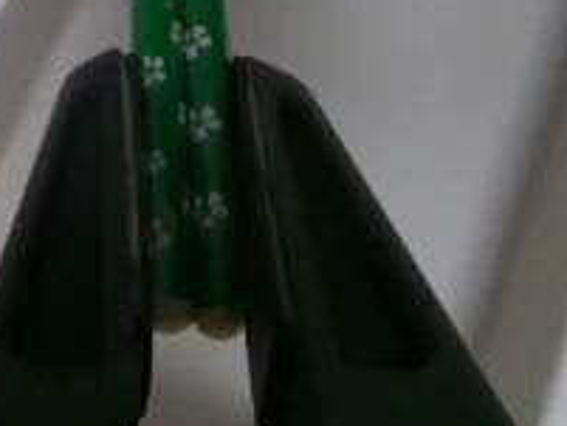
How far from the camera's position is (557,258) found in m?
0.54

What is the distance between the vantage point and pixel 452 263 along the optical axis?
2.022 ft

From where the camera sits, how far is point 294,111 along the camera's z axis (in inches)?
4.81

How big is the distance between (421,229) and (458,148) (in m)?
0.06

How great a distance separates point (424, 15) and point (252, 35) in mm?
114

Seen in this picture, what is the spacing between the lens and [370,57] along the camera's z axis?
62.9 centimetres

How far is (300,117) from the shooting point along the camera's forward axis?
12.1cm

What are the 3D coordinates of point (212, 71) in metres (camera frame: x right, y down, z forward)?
(-0.010, -0.019, 0.126)

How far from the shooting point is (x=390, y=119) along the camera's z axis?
0.63m

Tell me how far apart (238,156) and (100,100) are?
0.02 m

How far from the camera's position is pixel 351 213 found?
0.11 meters

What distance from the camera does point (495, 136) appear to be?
2.069 ft

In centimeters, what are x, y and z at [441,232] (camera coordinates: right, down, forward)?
(9.6, 1.1, 62.1)
